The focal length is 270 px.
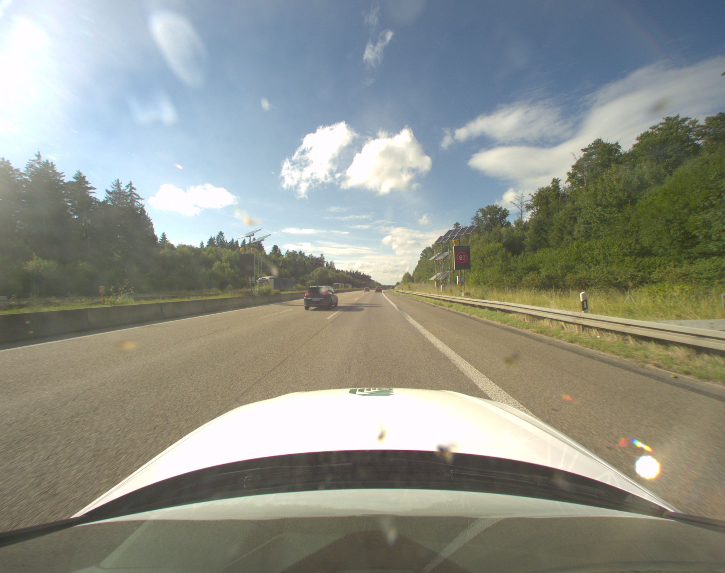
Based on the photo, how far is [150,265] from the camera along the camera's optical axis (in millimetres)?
76149

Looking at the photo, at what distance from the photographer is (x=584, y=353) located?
20.3ft

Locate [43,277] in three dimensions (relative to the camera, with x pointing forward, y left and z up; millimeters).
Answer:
(36408, 43477, 998)

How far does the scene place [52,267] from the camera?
125ft

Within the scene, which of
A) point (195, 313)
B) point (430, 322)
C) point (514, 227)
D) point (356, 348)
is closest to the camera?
point (356, 348)

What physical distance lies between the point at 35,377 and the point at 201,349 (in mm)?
2637

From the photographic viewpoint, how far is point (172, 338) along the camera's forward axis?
27.5ft

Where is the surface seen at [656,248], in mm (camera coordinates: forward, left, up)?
(27566, -29405, 3689)

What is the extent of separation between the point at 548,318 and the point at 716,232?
22830mm

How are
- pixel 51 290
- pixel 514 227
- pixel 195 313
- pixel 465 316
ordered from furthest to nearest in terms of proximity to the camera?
1. pixel 514 227
2. pixel 51 290
3. pixel 195 313
4. pixel 465 316

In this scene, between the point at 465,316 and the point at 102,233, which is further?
the point at 102,233

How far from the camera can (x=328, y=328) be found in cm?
1020

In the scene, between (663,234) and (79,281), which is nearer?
(663,234)

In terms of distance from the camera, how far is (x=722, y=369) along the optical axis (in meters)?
4.21

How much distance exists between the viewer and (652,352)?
5265 mm

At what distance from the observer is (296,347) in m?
6.99

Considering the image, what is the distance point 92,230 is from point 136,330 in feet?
304

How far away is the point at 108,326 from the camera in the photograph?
35.3ft

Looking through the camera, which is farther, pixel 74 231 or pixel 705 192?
pixel 74 231

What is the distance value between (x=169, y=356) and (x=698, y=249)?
33.7 metres

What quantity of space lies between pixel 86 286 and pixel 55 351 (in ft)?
160

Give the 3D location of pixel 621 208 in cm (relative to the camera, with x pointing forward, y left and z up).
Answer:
(3573, -3341, 990)

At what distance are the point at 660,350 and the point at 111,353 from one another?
12.0 meters
